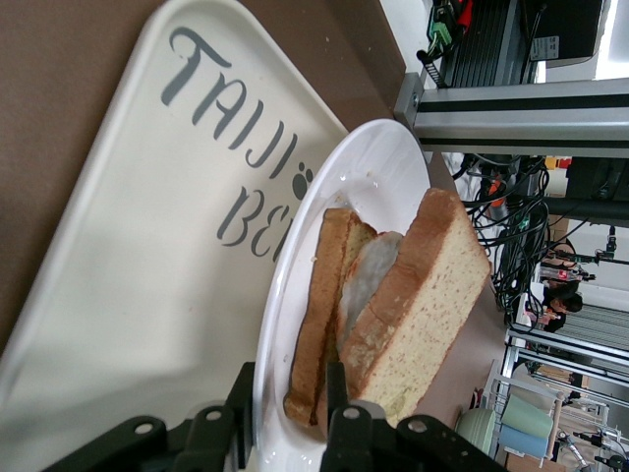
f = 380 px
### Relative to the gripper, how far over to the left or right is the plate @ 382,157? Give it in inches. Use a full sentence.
Seen from the wrist camera, the plate @ 382,157 is offset from the fingertips by 1.9 inches right.

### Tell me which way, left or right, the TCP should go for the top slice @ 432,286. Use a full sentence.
In the photo, the top slice @ 432,286 is found to the right of the gripper.

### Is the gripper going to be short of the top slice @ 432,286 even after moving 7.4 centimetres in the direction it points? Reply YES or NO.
NO

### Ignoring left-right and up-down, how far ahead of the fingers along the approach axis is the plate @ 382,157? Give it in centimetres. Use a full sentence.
Along the gripper's pointing direction, the plate @ 382,157 lies ahead of the fingertips by 6.2 centimetres.

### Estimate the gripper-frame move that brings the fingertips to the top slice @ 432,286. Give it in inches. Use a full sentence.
It's 2.7 inches right, 1.4 inches up and 1.2 inches forward in the gripper's frame.

